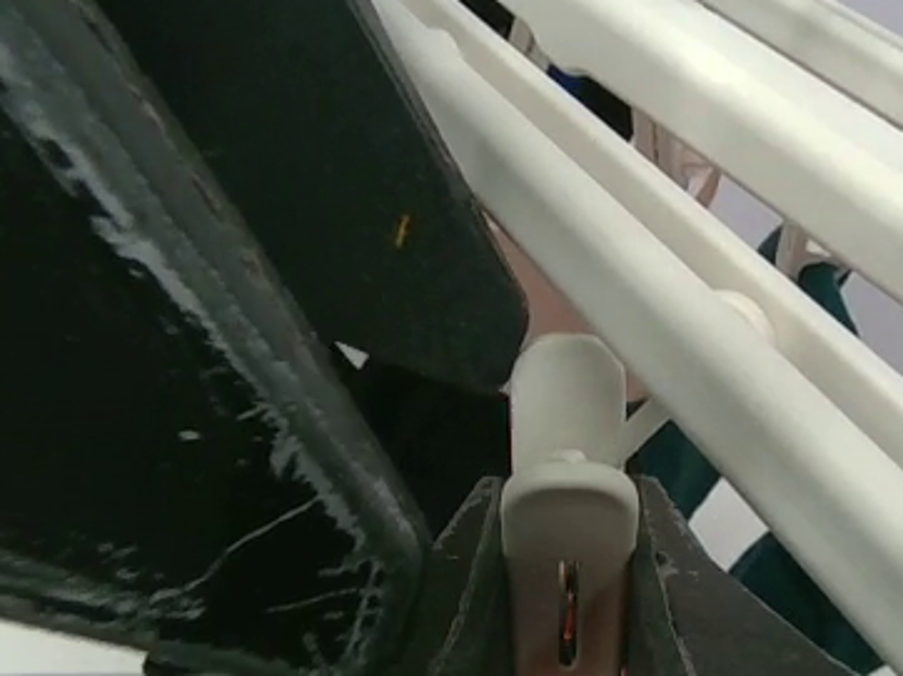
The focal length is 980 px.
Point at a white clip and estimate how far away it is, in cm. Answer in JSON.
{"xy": [567, 510], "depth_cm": 11.0}
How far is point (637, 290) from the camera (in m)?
0.130
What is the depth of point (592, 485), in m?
0.109
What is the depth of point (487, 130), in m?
0.154
